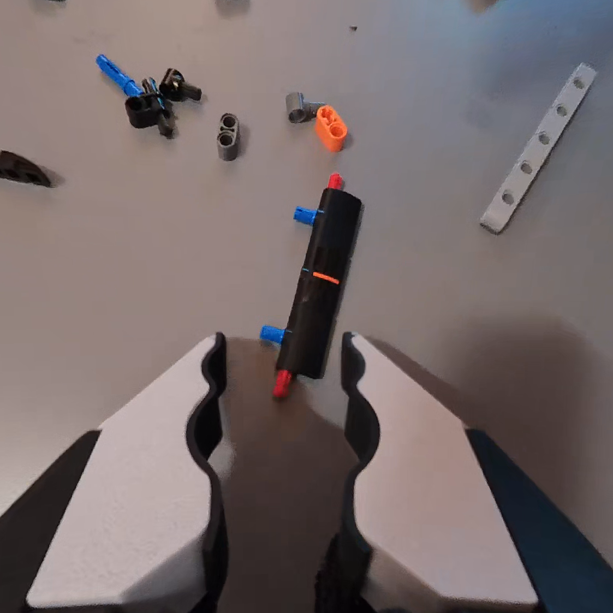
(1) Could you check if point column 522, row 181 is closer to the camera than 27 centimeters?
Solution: yes
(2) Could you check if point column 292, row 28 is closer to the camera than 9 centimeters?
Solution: no
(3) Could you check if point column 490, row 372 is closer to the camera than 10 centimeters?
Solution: no
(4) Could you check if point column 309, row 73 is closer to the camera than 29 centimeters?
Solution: yes
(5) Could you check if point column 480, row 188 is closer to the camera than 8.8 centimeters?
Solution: no
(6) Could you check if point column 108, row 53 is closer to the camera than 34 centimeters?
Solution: yes
